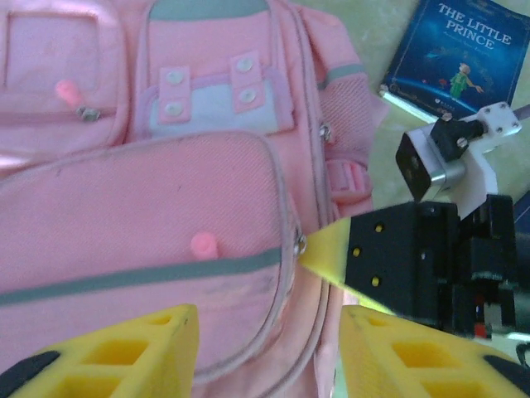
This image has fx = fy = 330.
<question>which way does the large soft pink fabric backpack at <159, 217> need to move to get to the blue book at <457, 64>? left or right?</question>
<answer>right</answer>
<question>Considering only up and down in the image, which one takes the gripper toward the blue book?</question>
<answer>up</answer>
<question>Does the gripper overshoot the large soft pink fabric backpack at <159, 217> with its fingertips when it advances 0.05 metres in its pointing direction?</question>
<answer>Nope</answer>
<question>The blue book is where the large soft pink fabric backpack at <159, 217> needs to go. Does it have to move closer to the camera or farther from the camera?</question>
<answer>farther</answer>
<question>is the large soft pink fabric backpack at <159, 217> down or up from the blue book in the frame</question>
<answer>down</answer>
